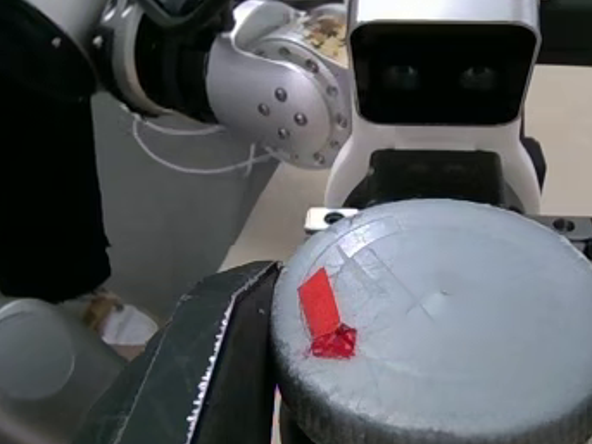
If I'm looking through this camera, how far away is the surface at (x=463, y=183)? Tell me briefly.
Seen from the camera, the surface at (x=463, y=183) lies at a depth of 17.0cm.
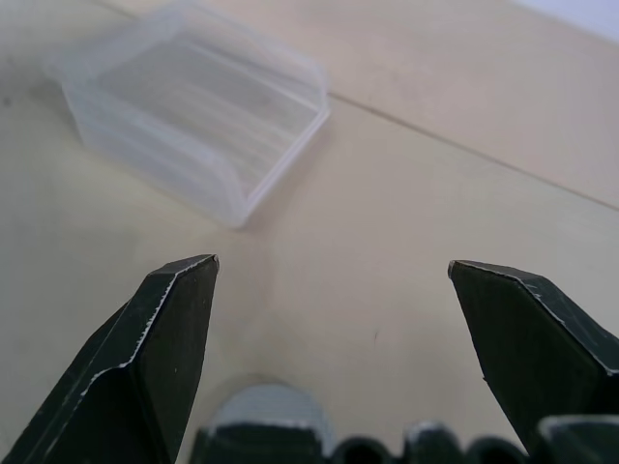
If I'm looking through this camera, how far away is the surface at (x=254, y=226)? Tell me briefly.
Seen from the camera, the surface at (x=254, y=226) lies at a depth of 19.6cm.
